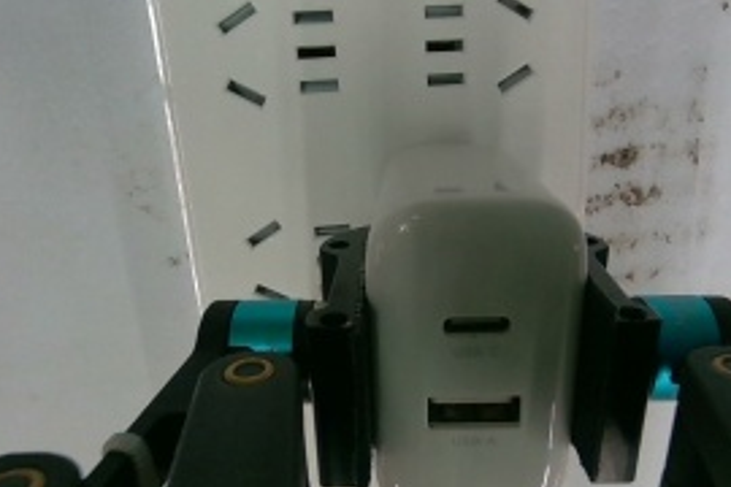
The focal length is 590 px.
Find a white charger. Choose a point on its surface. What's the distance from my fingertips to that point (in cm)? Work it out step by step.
Where the fingertips would meet: at (446, 312), depth ≈ 11.2 cm
White charger: at (477, 255), depth ≈ 8.1 cm
Ahead = object depth - fingertip depth = 8.1 - 11.2 = -3.1 cm
Right of the fingertips ≈ 0.2 cm
Down from the fingertips ≈ -1.0 cm
Total distance = √(ahead² + right² + down²) = √((-3.1)² + 0.2² + (-1.0)²) = 3.3 cm
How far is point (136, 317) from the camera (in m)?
0.155
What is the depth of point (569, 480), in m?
0.187
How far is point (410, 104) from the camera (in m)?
0.118
